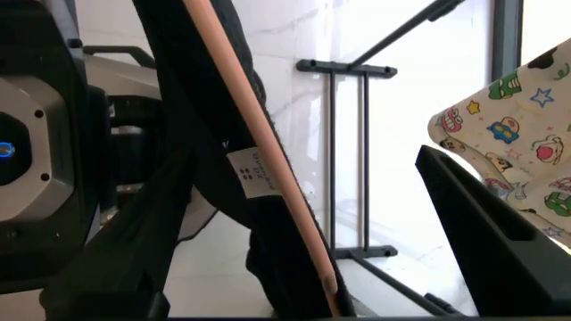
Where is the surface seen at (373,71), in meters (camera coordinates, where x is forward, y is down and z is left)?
(1.224, -0.381, -0.381)

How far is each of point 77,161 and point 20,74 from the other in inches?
4.13

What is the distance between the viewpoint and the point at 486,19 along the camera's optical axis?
1.316 m

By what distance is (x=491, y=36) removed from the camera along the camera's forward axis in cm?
132.0

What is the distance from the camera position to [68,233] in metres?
0.303

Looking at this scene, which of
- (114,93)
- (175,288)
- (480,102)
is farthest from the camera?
(175,288)

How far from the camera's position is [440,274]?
133.6cm

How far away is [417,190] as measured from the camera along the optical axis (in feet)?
4.267

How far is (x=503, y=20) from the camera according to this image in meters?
1.276

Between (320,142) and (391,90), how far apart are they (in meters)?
0.397

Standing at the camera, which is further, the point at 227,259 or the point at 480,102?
the point at 227,259

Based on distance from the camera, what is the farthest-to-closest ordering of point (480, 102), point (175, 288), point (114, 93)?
1. point (175, 288)
2. point (114, 93)
3. point (480, 102)

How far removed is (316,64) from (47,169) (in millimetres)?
1036

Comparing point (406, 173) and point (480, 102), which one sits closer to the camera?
point (480, 102)

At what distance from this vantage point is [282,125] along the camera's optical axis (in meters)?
1.162

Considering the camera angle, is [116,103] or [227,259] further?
[227,259]

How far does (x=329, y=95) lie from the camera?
1.215m

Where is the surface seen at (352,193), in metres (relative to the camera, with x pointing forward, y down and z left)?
(1.246, 0.139, -0.298)

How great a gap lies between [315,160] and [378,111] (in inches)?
14.04

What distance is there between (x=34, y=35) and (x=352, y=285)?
4.288 ft

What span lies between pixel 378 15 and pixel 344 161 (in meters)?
0.646

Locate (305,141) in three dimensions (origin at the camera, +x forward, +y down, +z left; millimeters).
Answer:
(1191, -81, -89)

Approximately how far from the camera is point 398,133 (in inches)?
50.13
